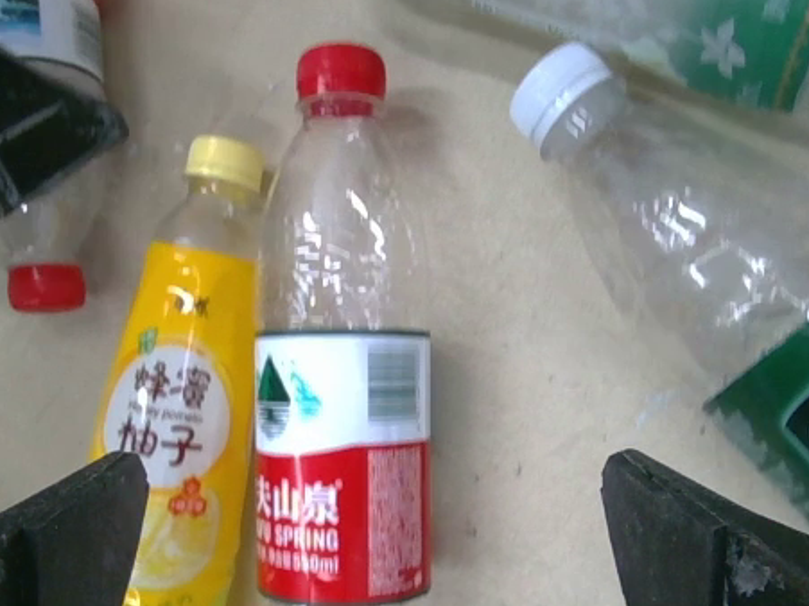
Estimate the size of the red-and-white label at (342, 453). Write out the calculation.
Physical size ≈ 8.8 cm
Endpoints: (342, 332), (342, 605)
Size in the image = 605 - 332 = 273 px
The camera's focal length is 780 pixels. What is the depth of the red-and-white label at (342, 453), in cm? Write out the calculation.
Depth = focal length × physical size / size in the image = 780 × 8.8 / 273 = 25.1 cm
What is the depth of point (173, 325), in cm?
28.8
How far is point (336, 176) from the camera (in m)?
0.26
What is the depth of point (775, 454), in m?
0.21
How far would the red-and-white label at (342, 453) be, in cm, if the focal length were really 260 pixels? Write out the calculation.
Depth = focal length × physical size / size in the image = 260 × 8.8 / 273 = 8.4 cm
